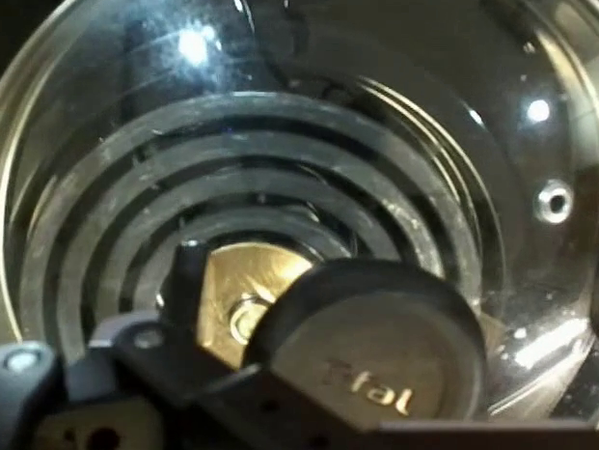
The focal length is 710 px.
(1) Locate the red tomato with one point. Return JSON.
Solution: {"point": null}
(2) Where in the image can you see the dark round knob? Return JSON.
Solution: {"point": [376, 344]}
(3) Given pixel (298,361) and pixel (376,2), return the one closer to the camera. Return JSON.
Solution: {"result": "pixel (298,361)"}
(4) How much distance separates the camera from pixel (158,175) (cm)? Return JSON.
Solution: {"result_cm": 21.4}
